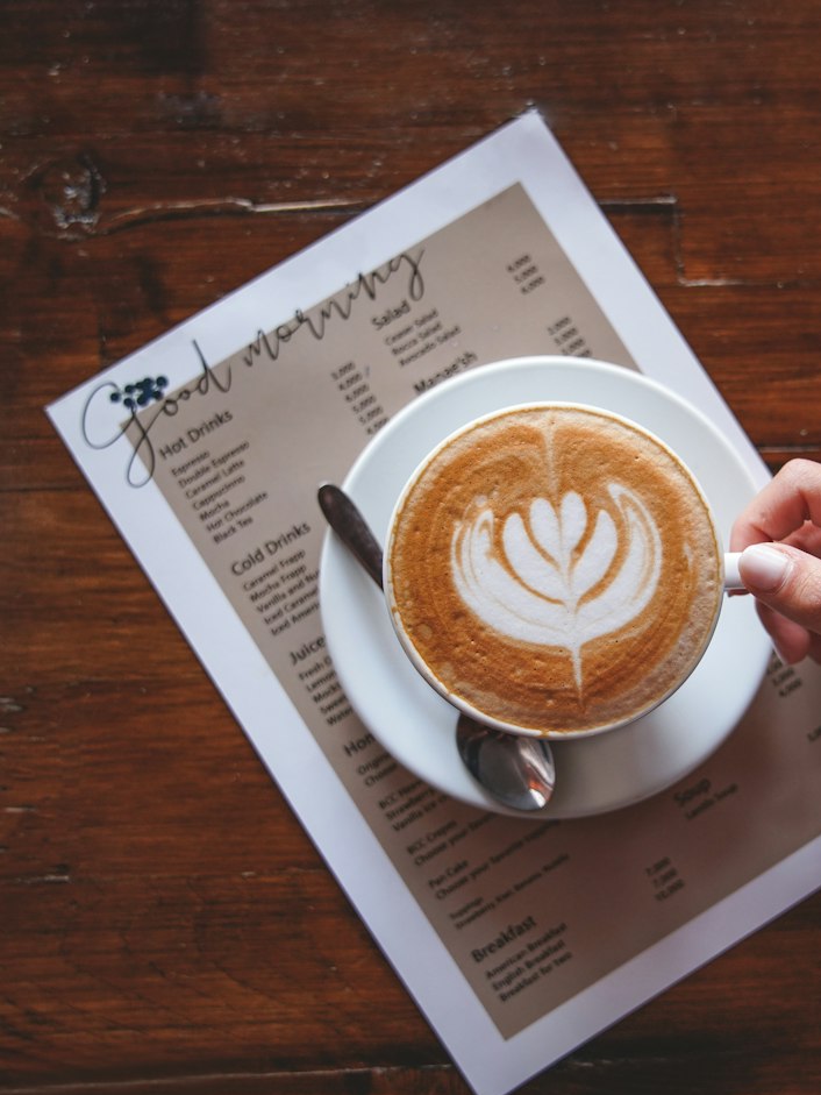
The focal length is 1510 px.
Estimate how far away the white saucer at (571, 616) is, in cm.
51.9
